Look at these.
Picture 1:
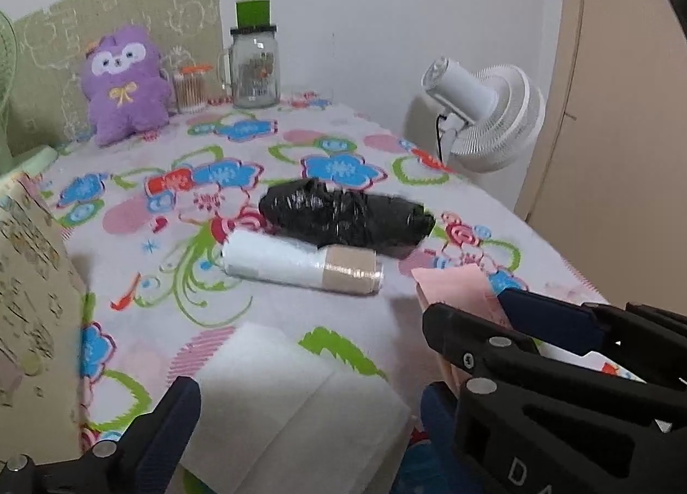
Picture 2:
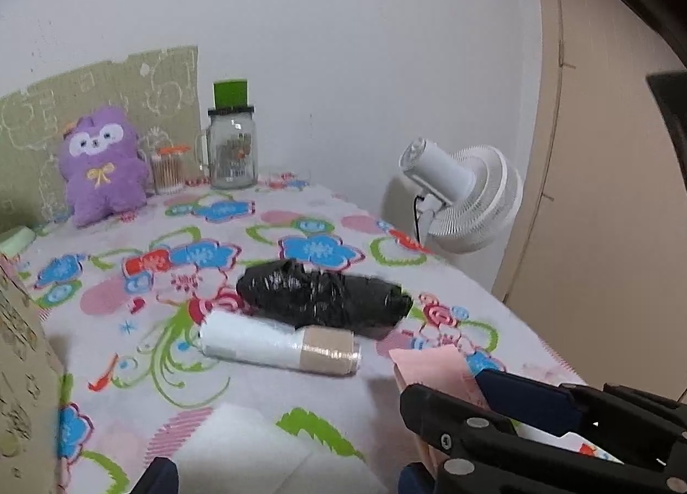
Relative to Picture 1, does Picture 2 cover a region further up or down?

up

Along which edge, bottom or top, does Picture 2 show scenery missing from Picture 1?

top

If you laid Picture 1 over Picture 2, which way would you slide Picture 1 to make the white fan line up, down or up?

down

